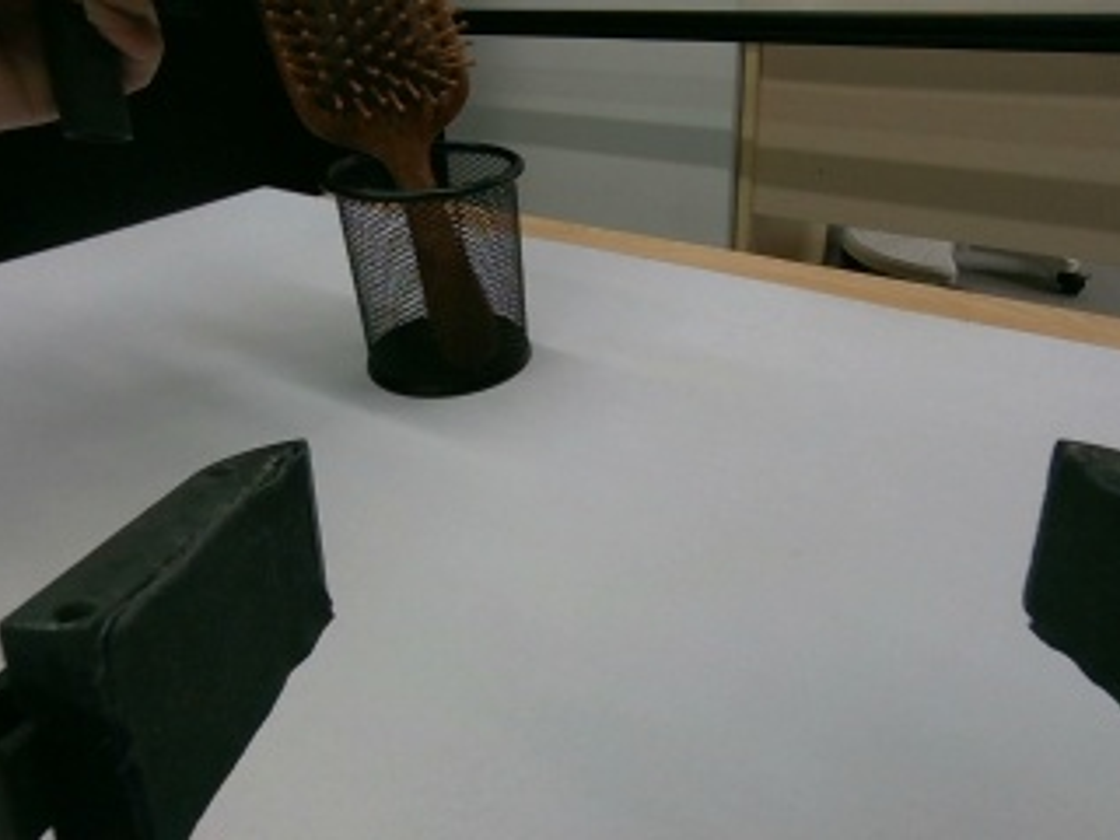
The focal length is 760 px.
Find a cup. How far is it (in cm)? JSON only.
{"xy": [432, 271], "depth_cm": 32.8}
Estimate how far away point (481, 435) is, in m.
0.329
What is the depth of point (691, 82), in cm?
147.7
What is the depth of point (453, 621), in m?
0.238
